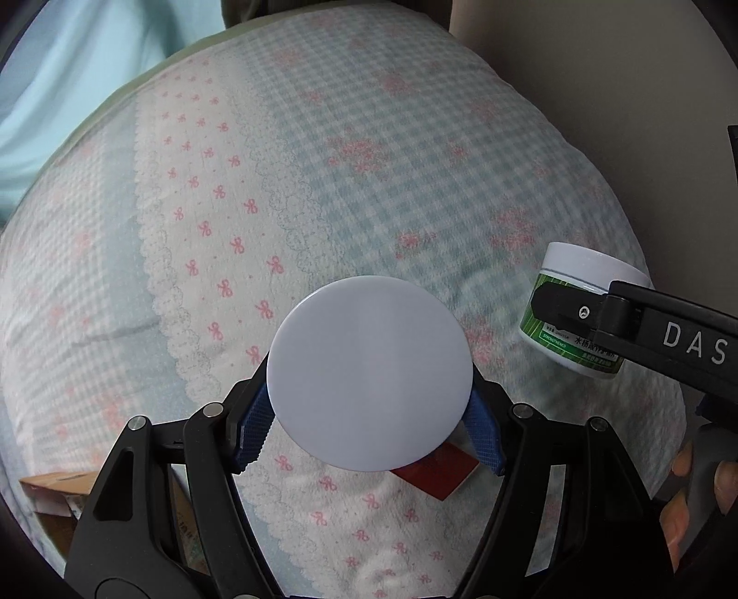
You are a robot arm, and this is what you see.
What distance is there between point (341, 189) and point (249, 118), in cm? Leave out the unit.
14.9

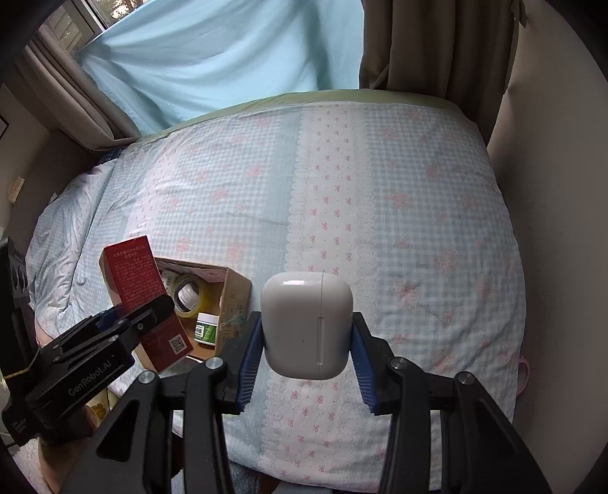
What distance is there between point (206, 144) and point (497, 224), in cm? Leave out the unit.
86.1

